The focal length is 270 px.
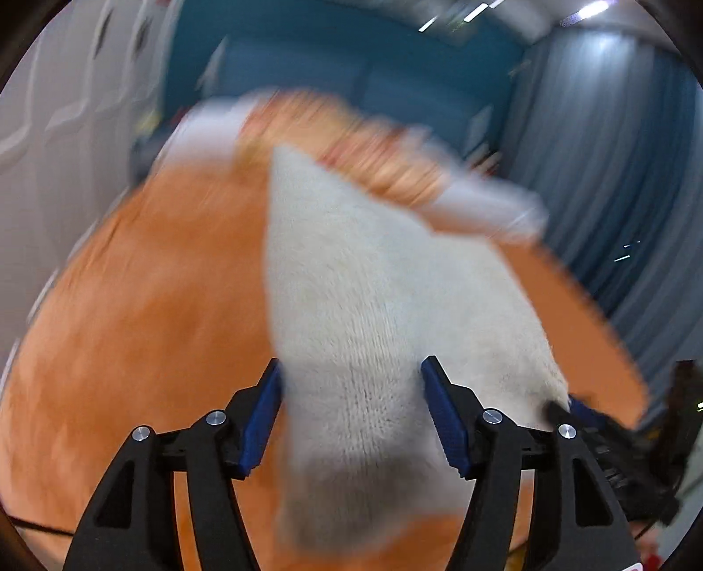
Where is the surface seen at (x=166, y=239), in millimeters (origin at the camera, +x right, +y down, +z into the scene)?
(-367, -96, 449)

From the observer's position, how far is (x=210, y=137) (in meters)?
0.742

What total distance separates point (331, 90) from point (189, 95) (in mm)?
968

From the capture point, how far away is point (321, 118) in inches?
33.49

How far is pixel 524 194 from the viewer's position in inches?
64.16

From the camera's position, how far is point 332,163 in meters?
0.843

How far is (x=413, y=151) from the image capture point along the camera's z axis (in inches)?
37.46

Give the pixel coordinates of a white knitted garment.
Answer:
[360, 308]

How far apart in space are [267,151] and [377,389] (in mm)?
893

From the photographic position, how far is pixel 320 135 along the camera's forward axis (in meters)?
0.816

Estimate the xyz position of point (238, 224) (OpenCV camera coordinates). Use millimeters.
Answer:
(-249, -136, 557)

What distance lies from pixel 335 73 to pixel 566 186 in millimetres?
1587

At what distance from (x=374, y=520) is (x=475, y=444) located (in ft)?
0.223

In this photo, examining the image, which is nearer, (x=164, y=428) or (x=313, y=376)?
(x=313, y=376)

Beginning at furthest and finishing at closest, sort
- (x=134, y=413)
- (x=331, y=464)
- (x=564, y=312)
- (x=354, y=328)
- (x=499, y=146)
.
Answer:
(x=499, y=146), (x=564, y=312), (x=134, y=413), (x=354, y=328), (x=331, y=464)

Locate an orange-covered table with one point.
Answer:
[130,308]

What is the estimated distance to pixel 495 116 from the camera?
1.597 metres

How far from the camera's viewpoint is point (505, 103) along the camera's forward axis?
1531 millimetres

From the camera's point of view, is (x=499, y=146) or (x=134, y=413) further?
(x=499, y=146)
